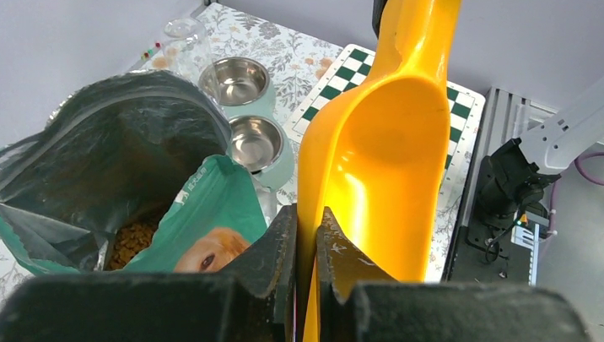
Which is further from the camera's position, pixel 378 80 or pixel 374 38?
pixel 374 38

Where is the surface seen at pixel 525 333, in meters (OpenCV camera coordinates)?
(0.019, 0.014, 0.030)

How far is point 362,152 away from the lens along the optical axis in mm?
160

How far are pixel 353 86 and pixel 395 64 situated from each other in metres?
0.68

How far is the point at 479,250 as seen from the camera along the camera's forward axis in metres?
0.58

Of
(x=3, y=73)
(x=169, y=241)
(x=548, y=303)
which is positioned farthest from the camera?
(x=3, y=73)

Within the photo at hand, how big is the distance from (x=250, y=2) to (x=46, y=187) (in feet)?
2.67

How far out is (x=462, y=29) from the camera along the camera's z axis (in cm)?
74.6

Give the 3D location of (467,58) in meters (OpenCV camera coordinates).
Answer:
(0.369, -0.250, 0.790)

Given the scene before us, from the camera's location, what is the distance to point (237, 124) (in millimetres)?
650

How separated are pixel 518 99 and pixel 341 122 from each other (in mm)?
842

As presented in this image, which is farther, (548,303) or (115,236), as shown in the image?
(115,236)

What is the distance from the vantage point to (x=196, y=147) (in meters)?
0.29

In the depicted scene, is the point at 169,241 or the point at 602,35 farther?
the point at 602,35

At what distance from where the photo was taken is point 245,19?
2.950ft

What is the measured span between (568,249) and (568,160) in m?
0.21

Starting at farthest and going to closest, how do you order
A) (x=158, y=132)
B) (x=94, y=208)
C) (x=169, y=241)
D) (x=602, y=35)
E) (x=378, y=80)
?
(x=602, y=35) → (x=94, y=208) → (x=158, y=132) → (x=169, y=241) → (x=378, y=80)

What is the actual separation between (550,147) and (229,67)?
22.41 inches

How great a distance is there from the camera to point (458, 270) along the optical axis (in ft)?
1.85

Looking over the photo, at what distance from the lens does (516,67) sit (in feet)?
2.49

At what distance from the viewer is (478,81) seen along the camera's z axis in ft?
2.70

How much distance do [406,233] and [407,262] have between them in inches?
0.47

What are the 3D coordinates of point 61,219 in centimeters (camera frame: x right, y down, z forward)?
(-19.1, 3.8, 29.1)
